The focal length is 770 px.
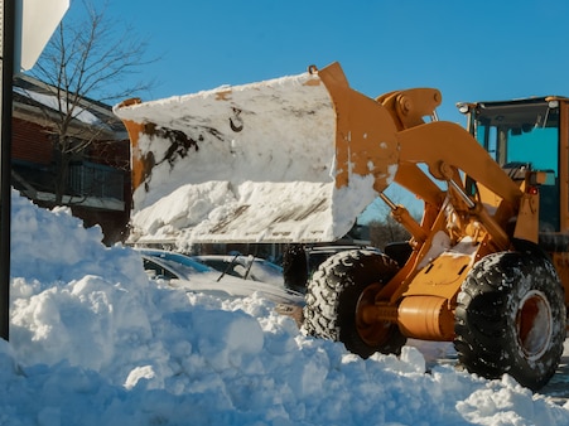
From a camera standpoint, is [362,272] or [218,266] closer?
[362,272]

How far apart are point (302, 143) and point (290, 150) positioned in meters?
0.14

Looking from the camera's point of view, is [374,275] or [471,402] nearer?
[471,402]

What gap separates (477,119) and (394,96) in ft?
7.23

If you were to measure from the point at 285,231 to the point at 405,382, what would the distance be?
1.51m

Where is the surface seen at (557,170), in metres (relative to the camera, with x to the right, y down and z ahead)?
(2.99, -0.47, 8.37)

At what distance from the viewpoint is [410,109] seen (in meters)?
7.08

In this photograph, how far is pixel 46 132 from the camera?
20661 millimetres

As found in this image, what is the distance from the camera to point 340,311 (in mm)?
7700

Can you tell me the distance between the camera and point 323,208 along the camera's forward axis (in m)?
5.99

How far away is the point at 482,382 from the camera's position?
5.88m

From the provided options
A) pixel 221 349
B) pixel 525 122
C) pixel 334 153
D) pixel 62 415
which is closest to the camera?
pixel 62 415

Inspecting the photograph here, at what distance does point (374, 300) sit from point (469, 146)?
73.1 inches

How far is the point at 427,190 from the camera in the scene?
774cm

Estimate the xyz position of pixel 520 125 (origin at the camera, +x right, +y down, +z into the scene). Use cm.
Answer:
(268, -100, 870)

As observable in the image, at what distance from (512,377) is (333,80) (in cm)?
292

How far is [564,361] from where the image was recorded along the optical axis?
9653 millimetres

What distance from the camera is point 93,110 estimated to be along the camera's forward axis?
23907 mm

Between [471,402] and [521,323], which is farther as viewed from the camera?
[521,323]

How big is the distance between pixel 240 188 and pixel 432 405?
2.74 meters

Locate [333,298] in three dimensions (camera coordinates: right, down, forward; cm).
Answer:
(50, 86, 773)

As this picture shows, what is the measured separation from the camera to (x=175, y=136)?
741 cm

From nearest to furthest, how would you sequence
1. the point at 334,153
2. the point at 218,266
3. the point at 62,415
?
1. the point at 62,415
2. the point at 334,153
3. the point at 218,266
